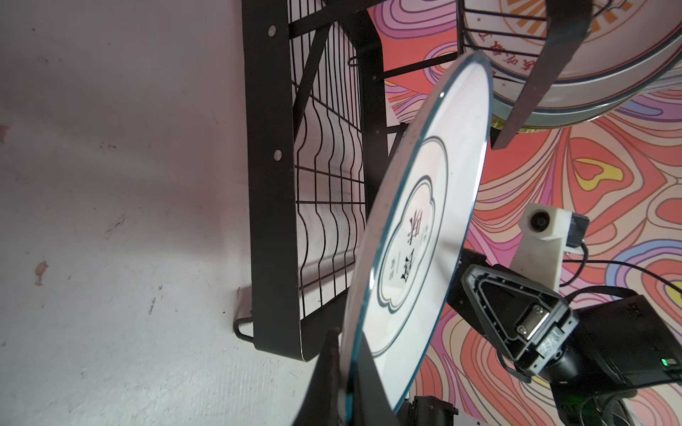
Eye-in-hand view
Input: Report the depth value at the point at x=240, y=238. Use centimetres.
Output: 22.5 centimetres
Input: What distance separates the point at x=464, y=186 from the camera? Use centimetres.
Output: 19.2 centimetres
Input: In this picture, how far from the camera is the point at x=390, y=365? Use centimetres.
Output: 15.0 centimetres
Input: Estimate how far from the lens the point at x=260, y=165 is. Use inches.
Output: 7.8 inches
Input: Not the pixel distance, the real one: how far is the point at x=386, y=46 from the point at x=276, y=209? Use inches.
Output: 22.8 inches
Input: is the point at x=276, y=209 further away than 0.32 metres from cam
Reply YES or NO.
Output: NO
